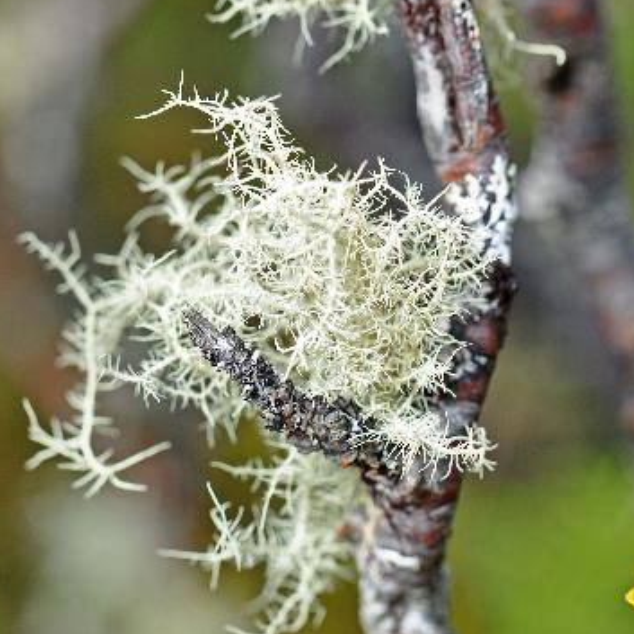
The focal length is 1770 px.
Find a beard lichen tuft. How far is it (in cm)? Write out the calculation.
Location: (286, 304)
Edges: (248, 99), (297, 627)
Size in the image = √((297 − 248)² + (627 − 99)²) = 530 px
Real size ≈ 5.3 cm
Depth = focal length × real size / size in the image = 1770 × 5.3 / 530 = 17.7 cm
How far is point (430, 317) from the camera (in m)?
0.172
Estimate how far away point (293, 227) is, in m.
0.170
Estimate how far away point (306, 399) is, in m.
0.163
